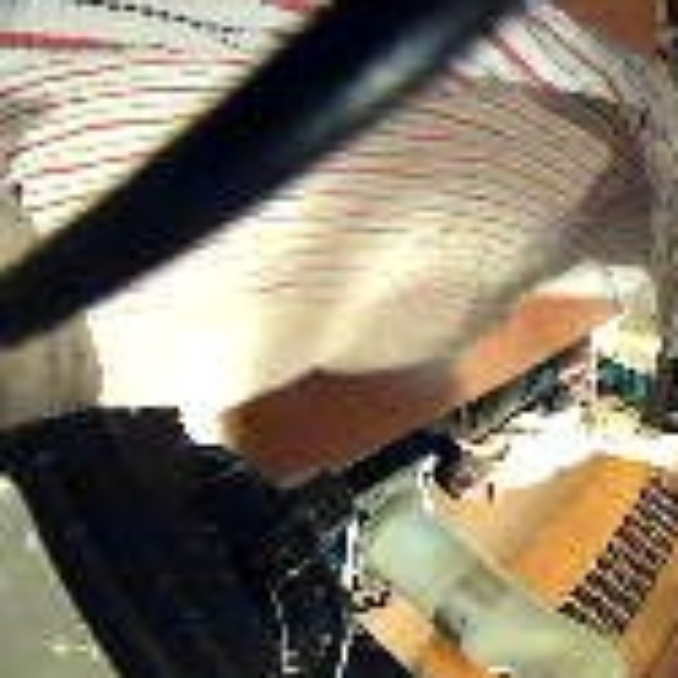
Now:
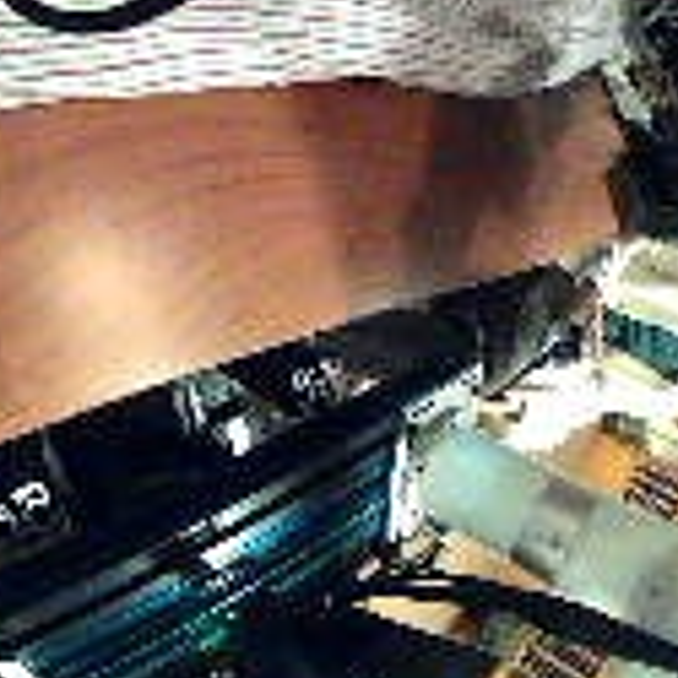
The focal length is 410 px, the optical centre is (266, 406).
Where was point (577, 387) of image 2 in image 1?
[565, 432]
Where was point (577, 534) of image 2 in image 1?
[481, 619]
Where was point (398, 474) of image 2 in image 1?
[350, 544]
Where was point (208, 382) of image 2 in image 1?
hidden
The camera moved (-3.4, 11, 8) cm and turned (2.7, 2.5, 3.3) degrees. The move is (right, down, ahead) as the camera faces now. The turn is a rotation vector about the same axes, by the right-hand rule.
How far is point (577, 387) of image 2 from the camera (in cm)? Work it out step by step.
In image 1: (565, 432)
Lens distortion: too large to triangulate
Depth by eye: about 84.3 cm
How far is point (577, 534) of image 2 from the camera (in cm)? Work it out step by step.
In image 1: (481, 619)
Lens distortion: too large to triangulate
Depth by eye: about 25.7 cm
